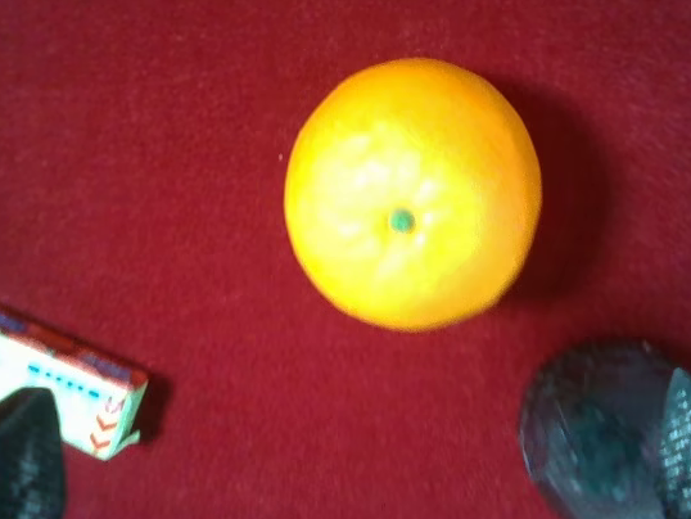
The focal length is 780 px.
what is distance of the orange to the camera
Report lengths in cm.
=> 20.0 cm.
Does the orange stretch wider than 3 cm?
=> Yes
